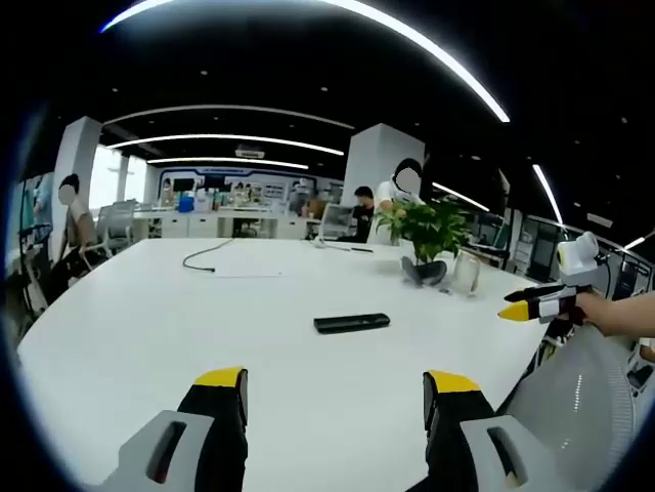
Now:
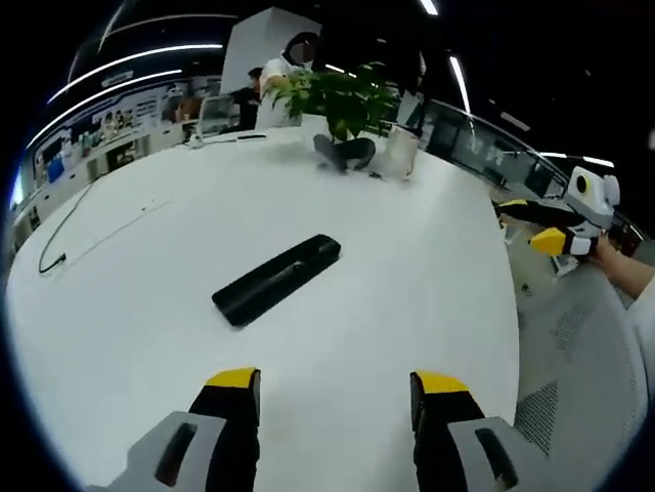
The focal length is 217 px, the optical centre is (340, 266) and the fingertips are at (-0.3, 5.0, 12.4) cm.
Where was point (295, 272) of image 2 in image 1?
[361, 324]
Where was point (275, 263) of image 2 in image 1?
[353, 318]
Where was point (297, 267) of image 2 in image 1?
[363, 323]
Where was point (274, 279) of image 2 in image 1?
[349, 323]
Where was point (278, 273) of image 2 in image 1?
[352, 322]
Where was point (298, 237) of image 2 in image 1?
[370, 313]
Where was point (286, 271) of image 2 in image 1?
[356, 322]
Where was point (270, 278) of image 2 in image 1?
[347, 322]
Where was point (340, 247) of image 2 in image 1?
[389, 321]
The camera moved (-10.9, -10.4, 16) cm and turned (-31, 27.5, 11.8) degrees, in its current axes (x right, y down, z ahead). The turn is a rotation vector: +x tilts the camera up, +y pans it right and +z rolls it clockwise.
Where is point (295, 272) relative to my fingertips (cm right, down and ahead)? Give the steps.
Same point in image 1: (361, 324)
Lens distortion: small
Corrected for the turn = (361, 324) rotated by (31, -27.5, -11.8) degrees = (250, 208)
Parallax in y = 208 - 272 = -64 px
Pixels from centre = 208 - 266 = -58 px
Depth = (focal length * move down - pixels from centre * move ahead) / parallax = (217 * (-10.4) - (-58) * 16) / (-64) = (-2256.8 - (-928)) / (-64) = -1328.8 / (-64) = 20.8 cm
Right of the camera = (x - centre x) * depth / focal length = (295 - 340) * 20.8 / 217 = -4.3 cm
Down from the camera = (y - centre y) * depth / focal length = (272 - 266) * 20.8 / 217 = 0.6 cm
From the fingertips = (right, down, depth) - fingertips = (-4.3, 0.6, 20.8) - (-0.3, 5.0, 12.4) = (-4.0, -4.4, 8.4) cm
Between the fingers? no
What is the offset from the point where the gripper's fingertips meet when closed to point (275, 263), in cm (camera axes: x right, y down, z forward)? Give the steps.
Same point in image 1: (353, 318)
Lens distortion: small
Corrected for the turn = (353, 318) rotated by (31, -27.5, -11.8) degrees = (239, 203)
Parallax in y = 203 - 263 = -60 px
Pixels from centre = 203 - 266 = -63 px
Depth = (focal length * move down - pixels from centre * move ahead) / parallax = (217 * (-10.4) - (-63) * 16) / (-60) = (-2256.8 - (-1008)) / (-60) = -1248.8 / (-60) = 20.8 cm
Right of the camera ~ -6.4 cm
Down from the camera ~ -0.3 cm
From the fingertips = (right, down, depth) - fingertips = (-6.4, -0.3, 20.8) - (-0.3, 5.0, 12.4) = (-6.1, -5.3, 8.4) cm
Between the fingers? no
